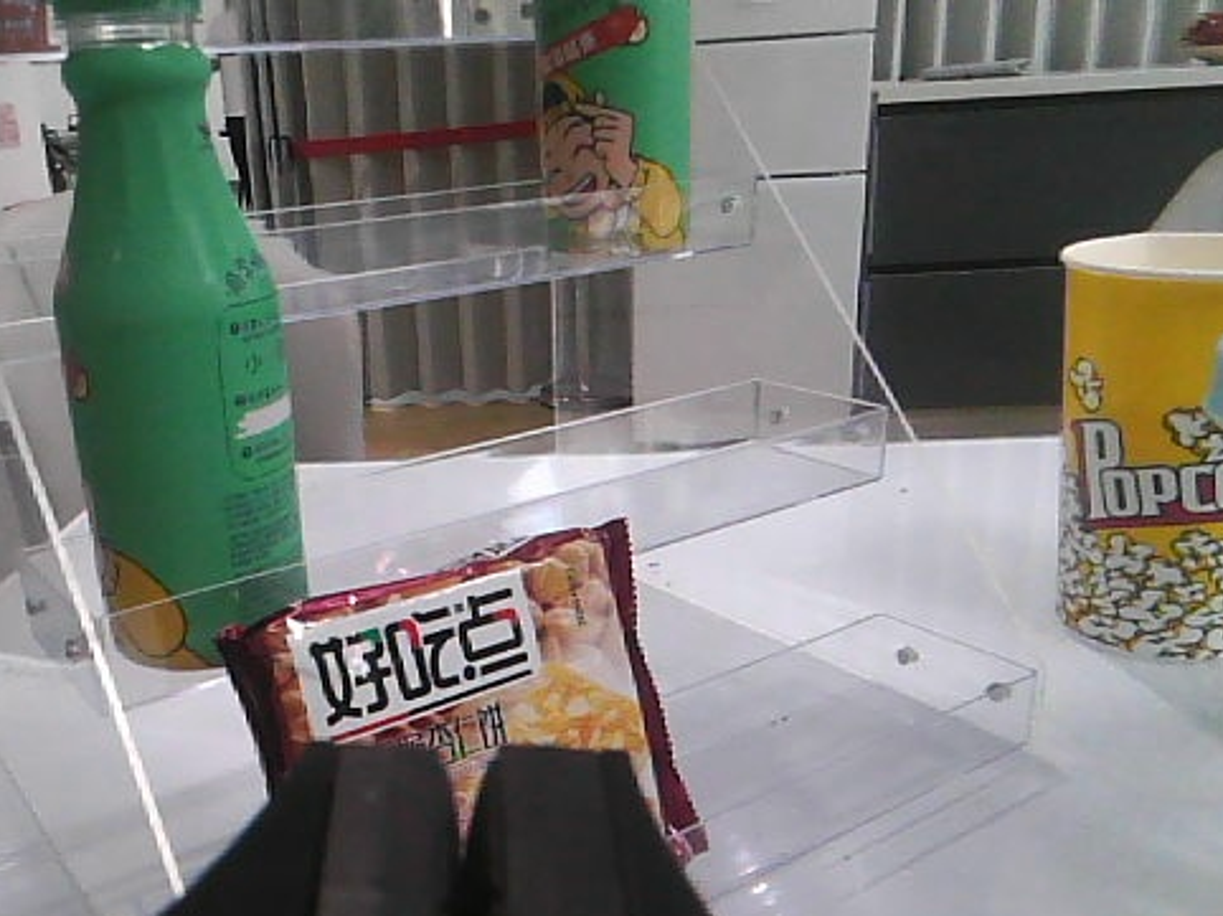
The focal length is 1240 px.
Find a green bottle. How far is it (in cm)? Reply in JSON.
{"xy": [176, 381], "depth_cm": 35.7}
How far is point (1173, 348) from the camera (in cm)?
51.5
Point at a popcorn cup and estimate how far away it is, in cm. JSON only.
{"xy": [1165, 445], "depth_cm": 53.2}
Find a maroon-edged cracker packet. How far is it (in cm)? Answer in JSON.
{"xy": [480, 671], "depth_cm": 37.9}
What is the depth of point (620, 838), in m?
0.098
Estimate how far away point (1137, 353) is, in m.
0.526
